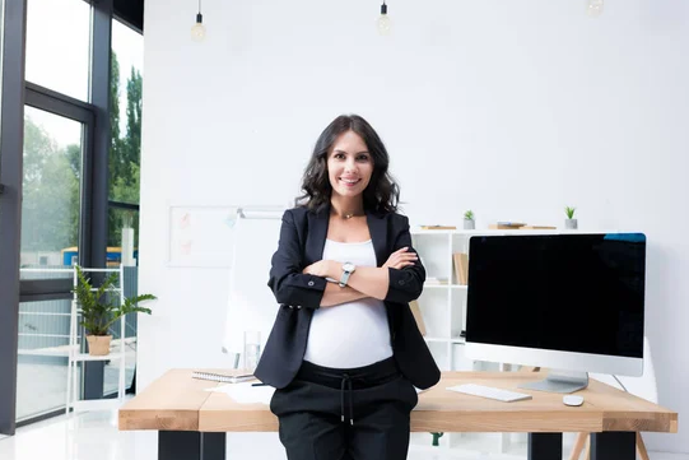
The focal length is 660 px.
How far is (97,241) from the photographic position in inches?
222

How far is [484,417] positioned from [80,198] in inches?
179

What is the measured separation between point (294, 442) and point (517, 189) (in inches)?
132

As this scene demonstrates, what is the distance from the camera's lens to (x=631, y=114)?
14.9 ft

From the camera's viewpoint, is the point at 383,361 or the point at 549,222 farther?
the point at 549,222

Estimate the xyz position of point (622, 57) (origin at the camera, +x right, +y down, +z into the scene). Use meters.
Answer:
(1.92, -1.19, 4.56)

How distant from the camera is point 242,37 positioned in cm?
520

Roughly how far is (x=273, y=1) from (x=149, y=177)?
1.70m

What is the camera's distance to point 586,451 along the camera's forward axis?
3647 mm

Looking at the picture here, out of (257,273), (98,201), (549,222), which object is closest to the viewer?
(257,273)

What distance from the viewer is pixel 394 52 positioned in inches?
194

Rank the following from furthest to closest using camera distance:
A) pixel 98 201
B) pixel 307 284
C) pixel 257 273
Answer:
1. pixel 98 201
2. pixel 257 273
3. pixel 307 284

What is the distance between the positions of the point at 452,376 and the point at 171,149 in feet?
11.6

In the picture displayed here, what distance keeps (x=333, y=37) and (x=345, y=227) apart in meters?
3.38

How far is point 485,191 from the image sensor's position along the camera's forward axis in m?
4.72

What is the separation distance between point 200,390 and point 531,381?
1.14 m

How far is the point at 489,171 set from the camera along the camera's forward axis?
4722mm

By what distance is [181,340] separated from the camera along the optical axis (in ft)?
17.0

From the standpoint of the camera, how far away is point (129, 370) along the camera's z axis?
19.6 ft

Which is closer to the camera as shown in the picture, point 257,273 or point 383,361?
point 383,361

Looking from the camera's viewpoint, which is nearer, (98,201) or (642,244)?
(642,244)

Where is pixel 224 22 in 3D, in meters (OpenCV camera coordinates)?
(-0.95, -1.64, 5.24)

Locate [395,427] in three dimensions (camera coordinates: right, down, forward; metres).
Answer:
(0.14, 0.53, 1.74)
